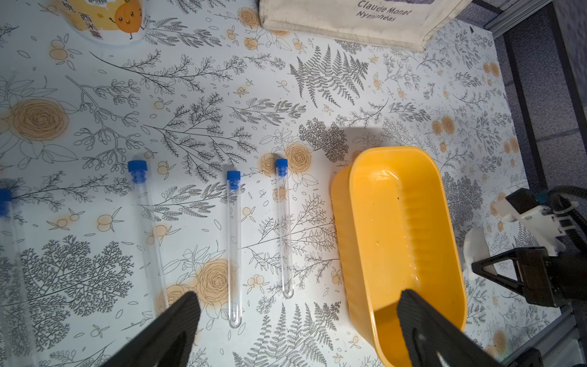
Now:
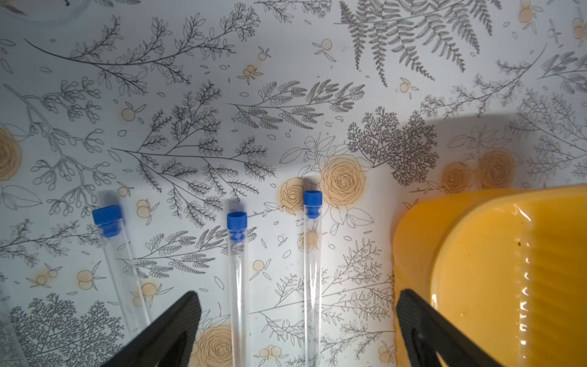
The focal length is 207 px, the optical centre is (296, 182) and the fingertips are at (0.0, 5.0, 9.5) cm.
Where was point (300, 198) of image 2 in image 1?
[273, 166]
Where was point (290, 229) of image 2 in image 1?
[268, 186]
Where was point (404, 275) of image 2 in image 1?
[340, 217]
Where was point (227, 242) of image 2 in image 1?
[224, 194]
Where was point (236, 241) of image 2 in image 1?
[232, 191]
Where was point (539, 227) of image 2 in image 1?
[404, 186]
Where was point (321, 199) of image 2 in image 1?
[287, 163]
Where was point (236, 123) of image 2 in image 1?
[232, 118]
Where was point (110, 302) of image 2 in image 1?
[124, 242]
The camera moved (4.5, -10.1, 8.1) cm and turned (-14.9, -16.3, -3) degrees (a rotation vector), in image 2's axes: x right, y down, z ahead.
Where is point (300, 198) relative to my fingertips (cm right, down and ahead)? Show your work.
Match in image 1: (273, 166)
Lens distortion: small
Without the rotation = (273, 166) rotated by (14.9, 16.3, 3) degrees = (335, 109)
Disparity in y = 109 - 198 = -89 px
Pixels from centre = 109 - 182 = -73 px
Depth = (focal length * move down - pixels from centre * move ahead) / disparity = (207 * (-10.1) - (-73) * 8.1) / (-89) = (-2090.7 - (-591.3)) / (-89) = -1499.4 / (-89) = 16.8 cm
Right of the camera = (x - centre x) * depth / focal length = (300 - 296) * 16.8 / 207 = 0.3 cm
Down from the camera = (y - centre y) * depth / focal length = (198 - 182) * 16.8 / 207 = 1.3 cm
Offset = (right, down, depth) - fingertips = (0.3, 1.3, 16.8) - (0.0, 5.0, 9.5) = (0.3, -3.7, 7.3) cm
Is that point where the fingertips would close? no
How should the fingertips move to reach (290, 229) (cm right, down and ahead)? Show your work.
Match in image 1: (268, 186)
Lens distortion: small
Without the rotation = (268, 186) rotated by (14.9, 16.3, 3) degrees = (329, 131)
Disparity in y = 131 - 229 = -98 px
Pixels from centre = 131 - 182 = -51 px
Depth = (focal length * move down - pixels from centre * move ahead) / disparity = (207 * (-10.1) - (-51) * 8.1) / (-98) = (-2090.7 - (-413.1)) / (-98) = -1677.6 / (-98) = 17.1 cm
Right of the camera ~ -0.5 cm
Down from the camera ~ 3.7 cm
Offset = (right, down, depth) - fingertips = (-0.5, 3.7, 17.1) - (0.0, 5.0, 9.5) = (-0.5, -1.3, 7.6) cm
Is that point where the fingertips would close? no
